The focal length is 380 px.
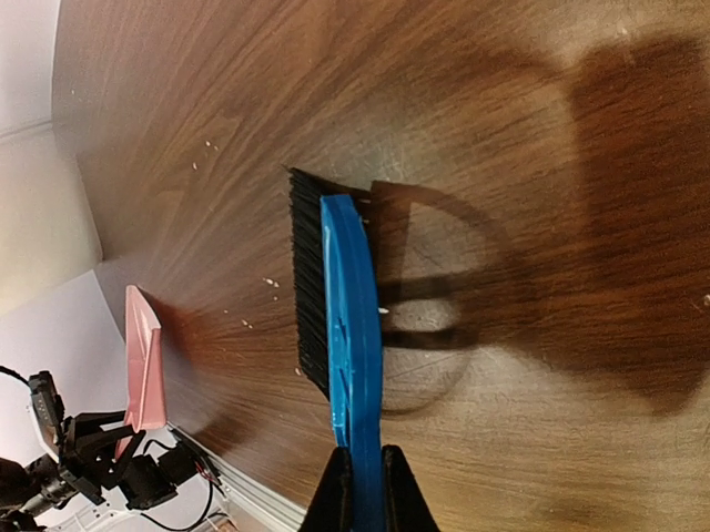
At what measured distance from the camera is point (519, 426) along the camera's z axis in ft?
0.345

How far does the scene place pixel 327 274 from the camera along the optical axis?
120mm

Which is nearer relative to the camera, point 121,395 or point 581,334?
point 581,334

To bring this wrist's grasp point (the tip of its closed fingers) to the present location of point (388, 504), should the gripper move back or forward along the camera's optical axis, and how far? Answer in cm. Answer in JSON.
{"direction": "back", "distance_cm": 2.2}

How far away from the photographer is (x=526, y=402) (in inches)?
3.97

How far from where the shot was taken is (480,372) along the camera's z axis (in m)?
0.109

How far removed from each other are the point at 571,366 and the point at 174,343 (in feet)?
1.145

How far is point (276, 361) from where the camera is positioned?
7.66 inches

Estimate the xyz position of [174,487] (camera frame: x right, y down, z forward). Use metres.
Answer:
(-0.316, 0.380, 0.508)

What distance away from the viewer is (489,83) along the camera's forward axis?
3.00 inches

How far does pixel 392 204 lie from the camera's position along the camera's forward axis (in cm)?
10.8

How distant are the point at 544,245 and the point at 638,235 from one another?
2.3 centimetres

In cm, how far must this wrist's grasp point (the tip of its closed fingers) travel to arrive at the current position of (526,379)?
5.1

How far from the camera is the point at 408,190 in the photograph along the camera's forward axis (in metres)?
0.103

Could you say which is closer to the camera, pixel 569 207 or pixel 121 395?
pixel 569 207

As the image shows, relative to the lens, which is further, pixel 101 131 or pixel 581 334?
pixel 101 131

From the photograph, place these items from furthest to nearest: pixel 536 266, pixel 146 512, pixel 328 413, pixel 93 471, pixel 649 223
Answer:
pixel 146 512 → pixel 93 471 → pixel 328 413 → pixel 536 266 → pixel 649 223

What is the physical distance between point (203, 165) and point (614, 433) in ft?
0.658

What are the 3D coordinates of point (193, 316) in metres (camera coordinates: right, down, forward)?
(-0.125, 0.040, 0.262)

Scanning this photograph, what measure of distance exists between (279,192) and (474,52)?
0.089m

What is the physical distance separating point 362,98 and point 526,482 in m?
0.140

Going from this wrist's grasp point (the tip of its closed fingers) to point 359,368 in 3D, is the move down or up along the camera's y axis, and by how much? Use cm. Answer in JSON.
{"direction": "up", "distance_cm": 3.1}

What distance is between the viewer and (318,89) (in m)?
0.109

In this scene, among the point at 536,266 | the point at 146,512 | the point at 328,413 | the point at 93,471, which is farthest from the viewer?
the point at 146,512

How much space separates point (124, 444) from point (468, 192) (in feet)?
1.370

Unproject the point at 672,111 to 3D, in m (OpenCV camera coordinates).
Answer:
(0.062, -0.030, 0.052)

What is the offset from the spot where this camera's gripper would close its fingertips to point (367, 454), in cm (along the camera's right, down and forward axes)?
(0.0, -1.0, -1.3)
